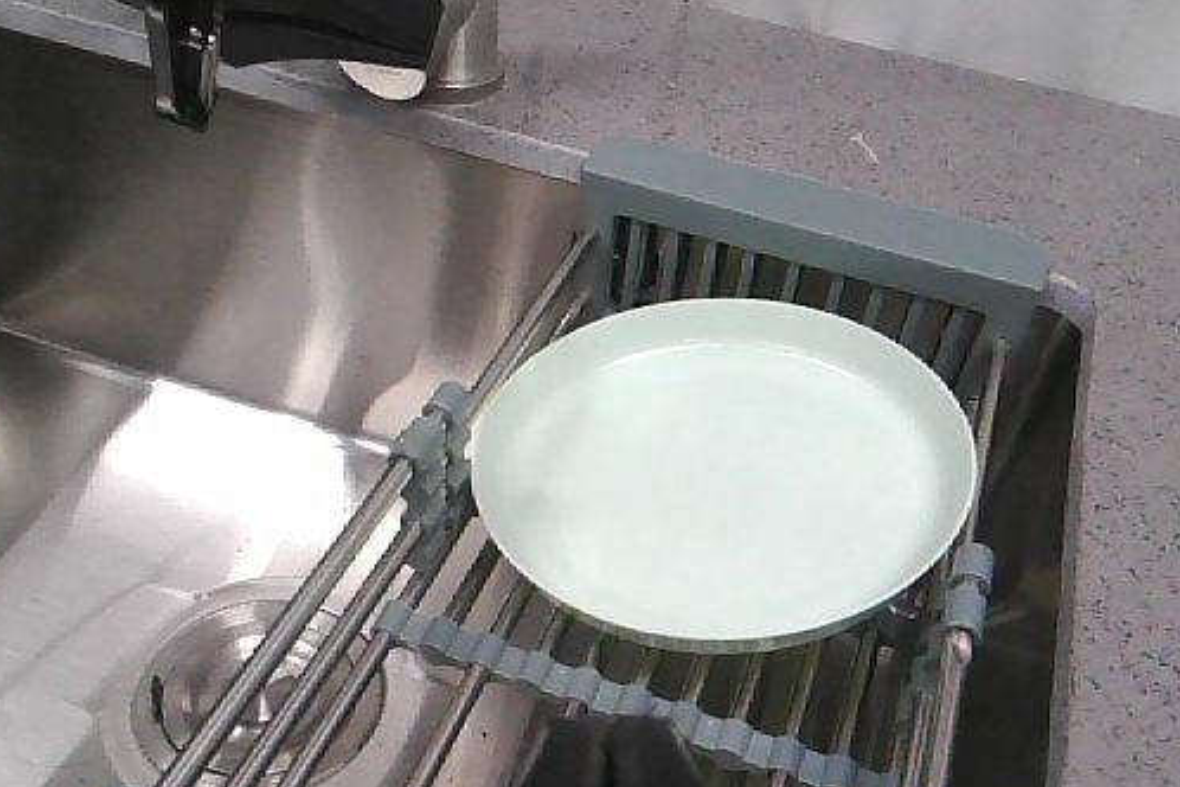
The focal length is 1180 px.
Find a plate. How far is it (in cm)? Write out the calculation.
Position in the image: (716, 475)
Edge pixels: (472, 475), (975, 475)
Size in the image = 975 - 472 = 503 px
Actual size ≈ 17.0 cm
Distance = focal length * actual size / size in the image = 1180 * 17.0 / 503 = 39.9 cm
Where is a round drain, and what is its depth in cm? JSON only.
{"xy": [178, 688], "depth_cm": 50.3}
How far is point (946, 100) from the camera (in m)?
0.556
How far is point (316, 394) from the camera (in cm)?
61.0
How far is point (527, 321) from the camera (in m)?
0.447
